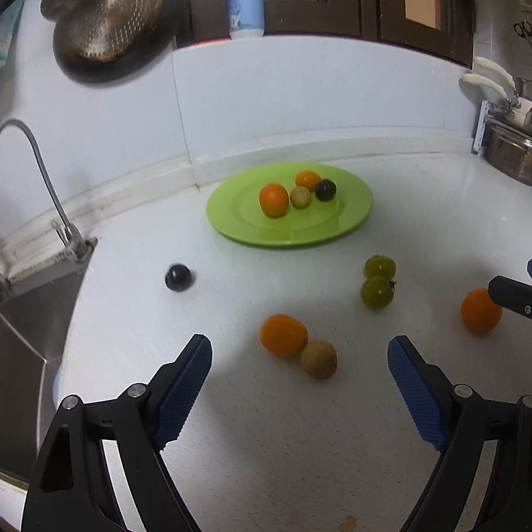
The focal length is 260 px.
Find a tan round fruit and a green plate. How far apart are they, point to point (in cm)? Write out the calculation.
Tan round fruit: pixel (317, 356), depth ≈ 16.5 cm
Green plate: pixel (233, 209), depth ≈ 33.0 cm
Difference in the image plane ≈ 16.8 cm
Depth difference = 33.0 - 16.5 = 16.5 cm
Distance = √(difference in the image plane² + depth difference²) = √(16.8² + 16.5²) = 23.5 cm
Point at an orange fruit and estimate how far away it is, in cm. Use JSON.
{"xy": [480, 314], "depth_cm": 17.6}
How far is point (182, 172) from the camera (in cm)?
38.9
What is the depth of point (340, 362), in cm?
18.5
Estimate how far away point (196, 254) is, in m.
0.28
